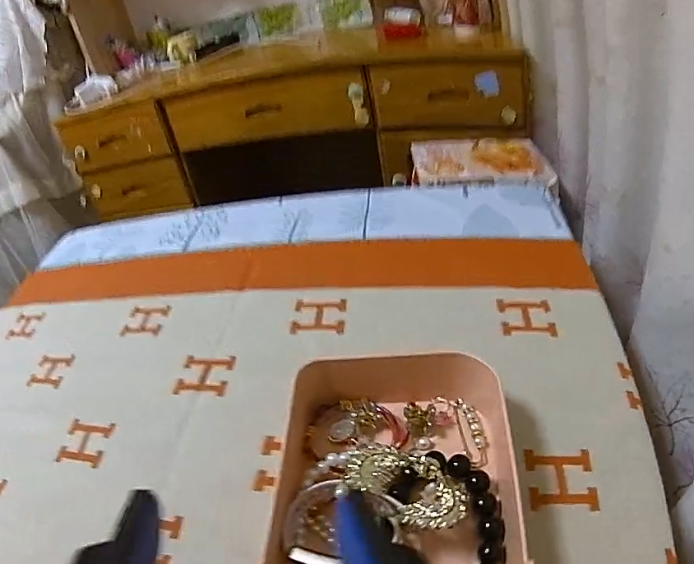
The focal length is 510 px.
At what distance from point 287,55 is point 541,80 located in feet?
1.933

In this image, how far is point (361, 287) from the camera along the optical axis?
0.451 meters

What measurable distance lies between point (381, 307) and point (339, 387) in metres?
0.113

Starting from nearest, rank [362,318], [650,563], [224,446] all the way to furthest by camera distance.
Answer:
[650,563]
[224,446]
[362,318]

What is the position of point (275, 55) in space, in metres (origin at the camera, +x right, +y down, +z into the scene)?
(-0.155, -0.581, 1.181)

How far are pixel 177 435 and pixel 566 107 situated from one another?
872mm

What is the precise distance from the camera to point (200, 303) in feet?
1.532

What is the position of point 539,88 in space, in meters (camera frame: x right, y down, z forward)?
(0.421, -0.421, 0.970)

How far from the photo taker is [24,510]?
28.9cm

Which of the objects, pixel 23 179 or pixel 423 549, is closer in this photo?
pixel 423 549

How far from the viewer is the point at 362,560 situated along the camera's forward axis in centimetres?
8.9

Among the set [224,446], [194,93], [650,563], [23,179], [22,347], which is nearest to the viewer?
[650,563]

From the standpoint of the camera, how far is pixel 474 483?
266 millimetres

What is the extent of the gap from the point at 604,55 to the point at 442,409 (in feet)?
1.903

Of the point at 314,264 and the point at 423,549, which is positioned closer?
the point at 423,549

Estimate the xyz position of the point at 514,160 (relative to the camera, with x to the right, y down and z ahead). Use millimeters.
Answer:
(309, -226, 869)

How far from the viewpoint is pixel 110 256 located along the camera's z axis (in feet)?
1.915

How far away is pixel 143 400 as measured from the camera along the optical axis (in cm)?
37.1

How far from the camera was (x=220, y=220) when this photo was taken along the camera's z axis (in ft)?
1.976

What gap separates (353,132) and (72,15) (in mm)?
919

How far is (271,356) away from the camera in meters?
0.394

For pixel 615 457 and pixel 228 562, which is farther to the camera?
pixel 615 457

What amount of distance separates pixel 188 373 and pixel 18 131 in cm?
121.2
